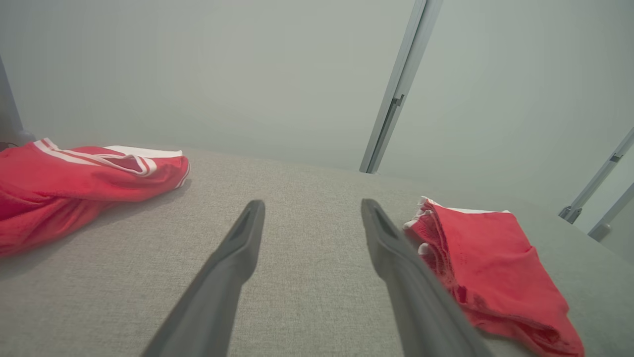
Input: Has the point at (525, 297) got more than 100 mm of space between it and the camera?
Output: yes
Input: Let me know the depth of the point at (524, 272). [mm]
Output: 234 mm
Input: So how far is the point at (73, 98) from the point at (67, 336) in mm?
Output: 668 mm
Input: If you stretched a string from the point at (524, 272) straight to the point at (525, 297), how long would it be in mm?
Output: 29 mm
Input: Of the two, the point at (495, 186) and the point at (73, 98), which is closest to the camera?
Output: the point at (73, 98)
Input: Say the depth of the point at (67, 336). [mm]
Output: 151 mm
